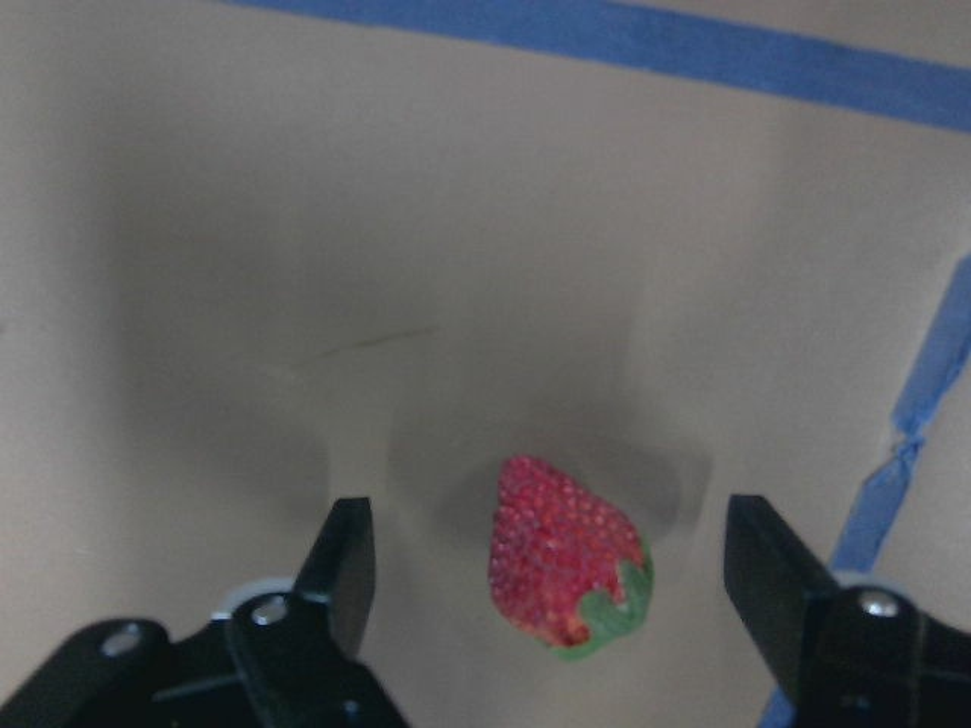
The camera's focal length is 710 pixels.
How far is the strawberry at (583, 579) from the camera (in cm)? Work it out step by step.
Actual span ≈ 3.3 cm
Opposite edges: (494, 520), (642, 618)
Span in the image = √((642 - 494)² + (618 - 520)²) = 178 px
Distance = focal length × actual span / span in the image = 710 × 3.3 / 178 = 13.2 cm
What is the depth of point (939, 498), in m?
0.151
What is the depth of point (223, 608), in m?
0.159
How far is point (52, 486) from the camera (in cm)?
15.7
